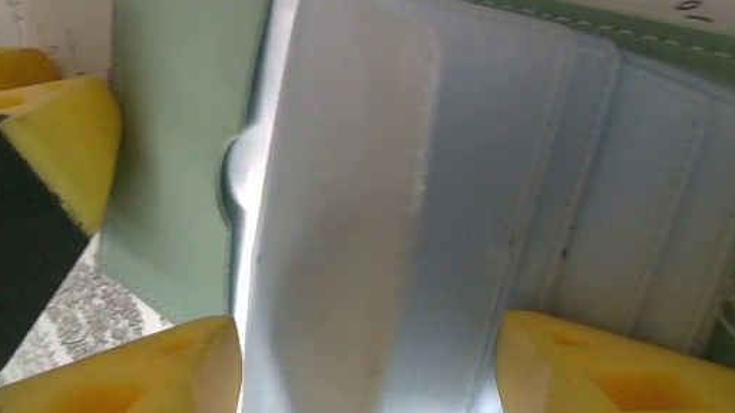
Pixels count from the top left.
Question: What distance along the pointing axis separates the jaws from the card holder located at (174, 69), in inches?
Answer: roughly 2.4 inches

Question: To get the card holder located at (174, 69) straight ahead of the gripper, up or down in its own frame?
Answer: up

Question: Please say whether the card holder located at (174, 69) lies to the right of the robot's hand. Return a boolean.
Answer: false

